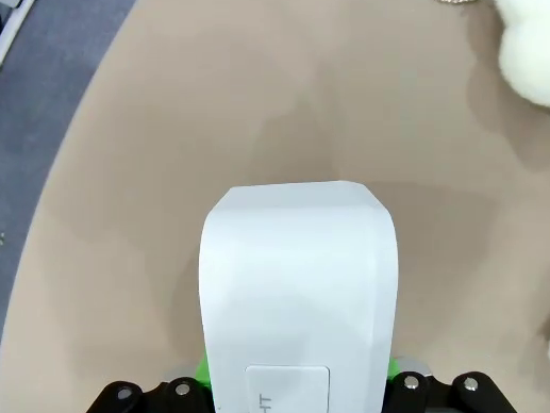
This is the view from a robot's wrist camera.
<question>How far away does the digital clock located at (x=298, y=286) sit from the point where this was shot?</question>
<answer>8.6 centimetres.</answer>
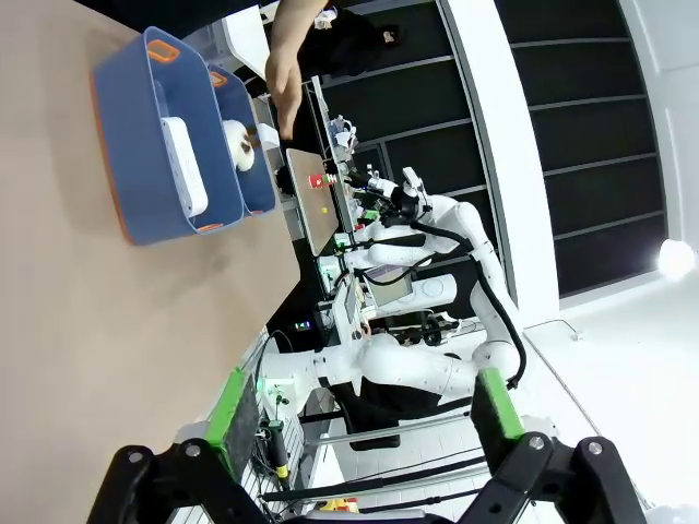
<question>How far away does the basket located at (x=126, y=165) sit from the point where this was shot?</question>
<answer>40.2 centimetres.</answer>
